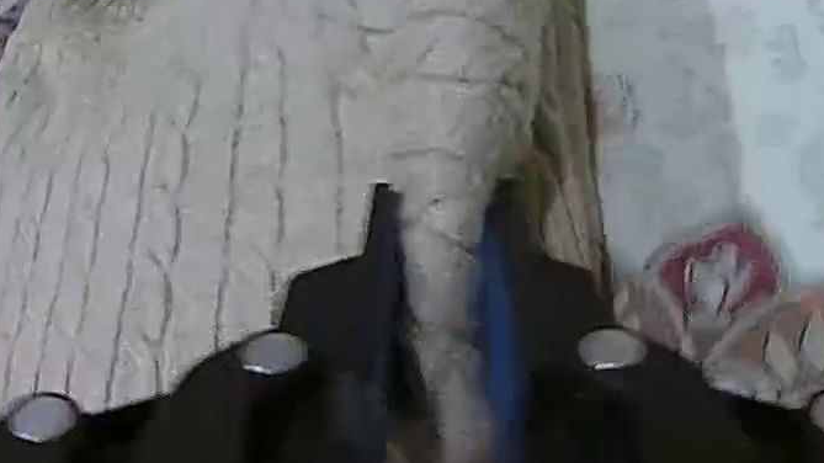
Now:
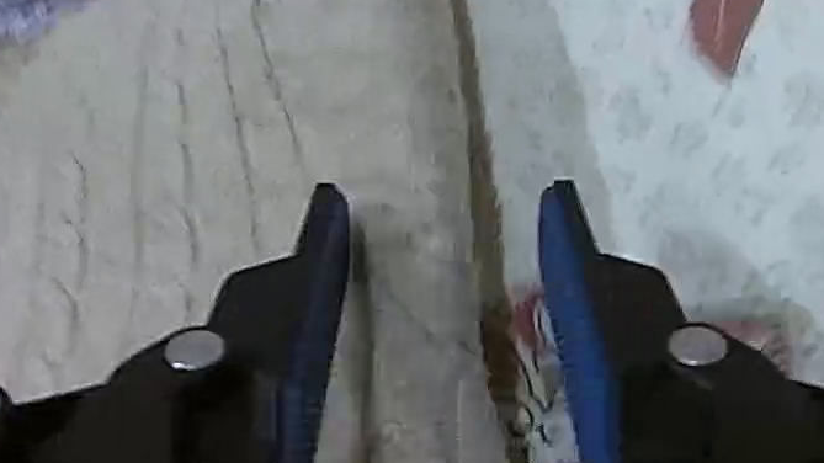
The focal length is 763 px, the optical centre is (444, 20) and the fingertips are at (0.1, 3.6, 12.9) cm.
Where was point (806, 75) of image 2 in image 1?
out of view
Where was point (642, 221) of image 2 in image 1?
[800, 174]
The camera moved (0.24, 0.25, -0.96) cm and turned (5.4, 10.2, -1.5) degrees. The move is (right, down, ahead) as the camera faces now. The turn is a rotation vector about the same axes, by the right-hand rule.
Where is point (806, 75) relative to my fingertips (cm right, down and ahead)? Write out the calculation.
Match in image 1: out of view, so can't triangulate
Estimated depth: about 15.7 cm
Right of the camera: about 8.1 cm
Down from the camera: about 1.2 cm
Offset = (right, down, depth) - fingertips = (8.1, 1.2, 15.7) - (0.1, 3.6, 12.9) = (8.0, -2.4, 2.8) cm
Between the fingers? no
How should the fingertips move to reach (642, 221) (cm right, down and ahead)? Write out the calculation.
Match in image 1: (800, 174)
Lens distortion: too large to triangulate
Estimated depth: about 15.4 cm
Right of the camera: about 4.2 cm
Down from the camera: about 4.3 cm
Offset = (right, down, depth) - fingertips = (4.2, 4.3, 15.4) - (0.1, 3.6, 12.9) = (4.1, 0.7, 2.5) cm
Between the fingers? no
